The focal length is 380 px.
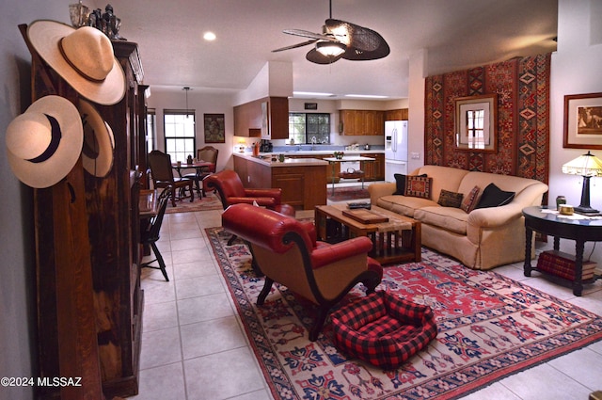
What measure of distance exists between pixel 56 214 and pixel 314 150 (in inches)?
395

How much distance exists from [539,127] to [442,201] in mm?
1342

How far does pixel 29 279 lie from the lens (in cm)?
178

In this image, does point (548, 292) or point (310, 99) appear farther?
point (310, 99)

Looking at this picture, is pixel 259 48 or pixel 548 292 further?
pixel 259 48

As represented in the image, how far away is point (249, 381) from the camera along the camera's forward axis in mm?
2174

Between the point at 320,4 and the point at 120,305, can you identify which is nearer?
the point at 120,305

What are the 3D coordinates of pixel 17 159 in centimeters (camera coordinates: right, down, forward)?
(-93, -13, 126)

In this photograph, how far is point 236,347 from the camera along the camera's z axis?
8.29ft

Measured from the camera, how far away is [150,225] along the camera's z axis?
3.82 m

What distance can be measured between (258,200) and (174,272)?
138 cm

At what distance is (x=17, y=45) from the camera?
5.51 ft

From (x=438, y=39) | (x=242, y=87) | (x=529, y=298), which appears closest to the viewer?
(x=529, y=298)

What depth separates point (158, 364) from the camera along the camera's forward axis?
92.1 inches

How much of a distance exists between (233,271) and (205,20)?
3.28 metres

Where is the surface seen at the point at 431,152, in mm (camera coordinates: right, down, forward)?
(2018, -743, 5961)

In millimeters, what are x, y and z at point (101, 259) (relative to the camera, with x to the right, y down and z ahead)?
(-1014, 301, 1953)

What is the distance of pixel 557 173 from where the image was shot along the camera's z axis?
414 cm

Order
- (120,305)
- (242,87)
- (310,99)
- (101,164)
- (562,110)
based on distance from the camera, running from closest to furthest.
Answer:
(101,164), (120,305), (562,110), (242,87), (310,99)

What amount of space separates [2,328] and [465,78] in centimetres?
549

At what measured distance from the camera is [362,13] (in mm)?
4773

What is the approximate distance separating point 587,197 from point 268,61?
17.1 feet

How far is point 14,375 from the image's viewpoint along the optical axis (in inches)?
62.2
